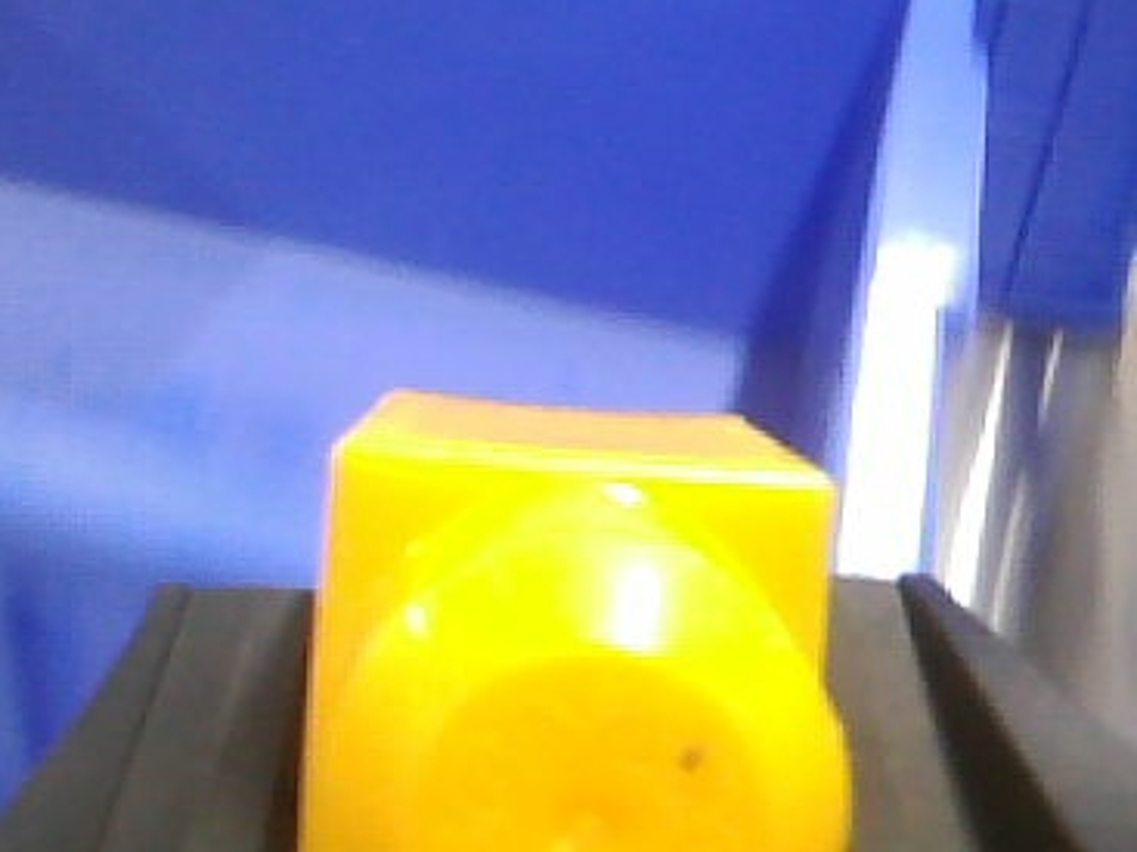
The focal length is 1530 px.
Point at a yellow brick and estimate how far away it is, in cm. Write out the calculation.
Pixel: (574, 754)
Edge pixels: (303, 733), (845, 750)
Size in the image = √((845 − 303)² + (750 − 733)²) = 542 px
Actual size ≈ 3.0 cm
Depth = focal length × actual size ÷ size in the image = 1530 × 3.0 ÷ 542 = 8.5 cm
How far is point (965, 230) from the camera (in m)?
0.31
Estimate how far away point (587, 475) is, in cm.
9.3
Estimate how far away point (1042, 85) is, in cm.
57.8
